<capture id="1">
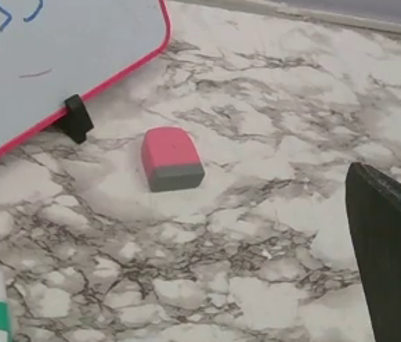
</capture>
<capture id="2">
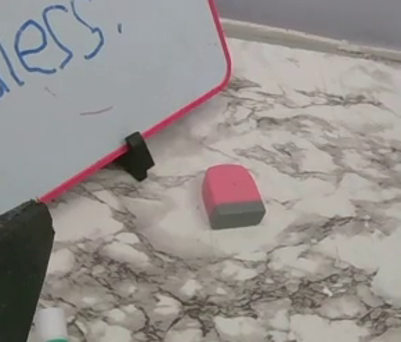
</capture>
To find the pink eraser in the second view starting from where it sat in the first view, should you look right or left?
right
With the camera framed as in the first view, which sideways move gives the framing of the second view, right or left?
left
